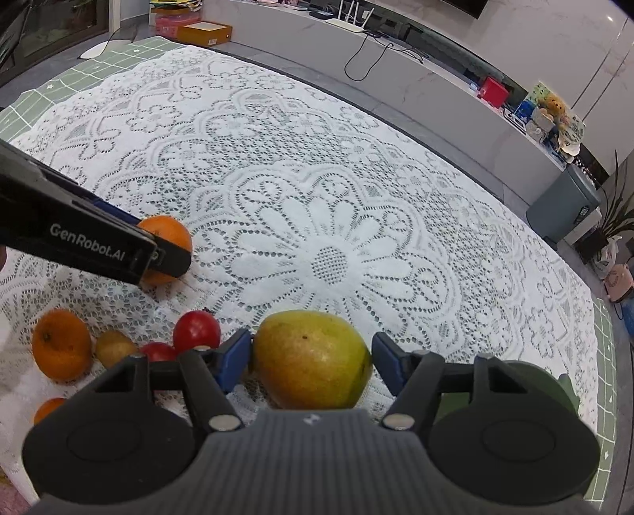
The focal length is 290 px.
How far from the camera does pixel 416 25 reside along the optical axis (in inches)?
46.65

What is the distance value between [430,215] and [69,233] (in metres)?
0.322

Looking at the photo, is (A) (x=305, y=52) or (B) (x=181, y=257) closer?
(B) (x=181, y=257)

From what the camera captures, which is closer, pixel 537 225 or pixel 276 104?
pixel 276 104

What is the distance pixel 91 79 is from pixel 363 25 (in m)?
1.530

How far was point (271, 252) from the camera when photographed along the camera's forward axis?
9.06 inches

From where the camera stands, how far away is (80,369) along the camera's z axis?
131mm

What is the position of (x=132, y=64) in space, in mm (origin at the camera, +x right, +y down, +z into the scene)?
(-314, -352, 355)

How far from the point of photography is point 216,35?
4.422ft

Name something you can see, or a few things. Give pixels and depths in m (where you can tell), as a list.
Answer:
- yellow-green mango (311,359): 0.126 m
- dark green plate (555,386)
- white lace cloth (329,222)
- brown kiwi (113,347): 0.141 m

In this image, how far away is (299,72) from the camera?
136.1 centimetres

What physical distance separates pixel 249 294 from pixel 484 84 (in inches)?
66.20

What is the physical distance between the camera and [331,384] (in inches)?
4.89

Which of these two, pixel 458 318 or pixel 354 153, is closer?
pixel 458 318

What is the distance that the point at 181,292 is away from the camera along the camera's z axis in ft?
0.638

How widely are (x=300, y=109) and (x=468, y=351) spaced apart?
35.2 centimetres

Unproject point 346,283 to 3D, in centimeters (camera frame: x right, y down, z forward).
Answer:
(2.7, 1.3, 23.4)

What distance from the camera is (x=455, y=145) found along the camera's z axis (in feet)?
4.423
